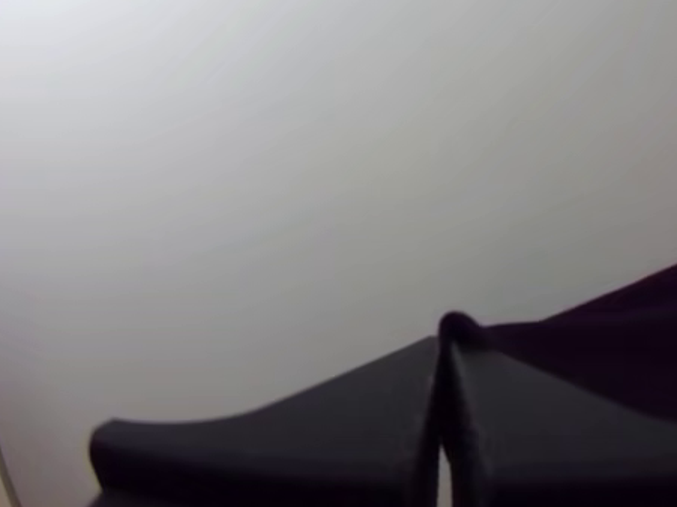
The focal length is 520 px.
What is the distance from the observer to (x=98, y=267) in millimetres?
730

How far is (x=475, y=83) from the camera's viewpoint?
694mm

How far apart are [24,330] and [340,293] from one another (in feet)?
1.75

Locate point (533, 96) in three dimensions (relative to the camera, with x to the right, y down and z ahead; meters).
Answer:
(0.276, -0.226, 0.682)

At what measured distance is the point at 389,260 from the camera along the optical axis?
0.68 m

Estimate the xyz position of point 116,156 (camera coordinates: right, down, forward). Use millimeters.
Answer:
(-351, -141, 746)

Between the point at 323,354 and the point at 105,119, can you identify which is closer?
the point at 323,354

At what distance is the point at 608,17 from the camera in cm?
68.1

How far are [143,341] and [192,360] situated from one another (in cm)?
8.3

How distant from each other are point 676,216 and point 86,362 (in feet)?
3.00

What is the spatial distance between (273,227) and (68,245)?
0.34 meters

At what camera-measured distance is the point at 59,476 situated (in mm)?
708

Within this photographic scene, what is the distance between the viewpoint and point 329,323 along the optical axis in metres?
0.68

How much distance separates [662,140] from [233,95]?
0.65 m

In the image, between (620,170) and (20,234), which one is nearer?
(620,170)

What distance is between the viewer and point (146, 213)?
72.9cm

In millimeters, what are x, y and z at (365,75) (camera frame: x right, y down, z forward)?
(33, -254, 713)

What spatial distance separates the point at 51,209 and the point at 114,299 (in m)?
0.19

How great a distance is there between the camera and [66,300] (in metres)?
0.73

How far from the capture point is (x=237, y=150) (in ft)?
2.37
